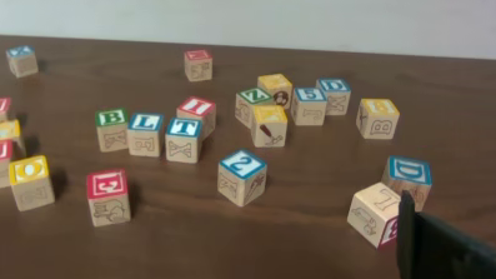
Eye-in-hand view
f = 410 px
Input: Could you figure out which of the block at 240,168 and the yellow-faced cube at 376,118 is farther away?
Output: yellow-faced cube
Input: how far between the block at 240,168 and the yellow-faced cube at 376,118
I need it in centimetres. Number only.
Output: 16.8
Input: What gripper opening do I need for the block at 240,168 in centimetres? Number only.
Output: 3.8
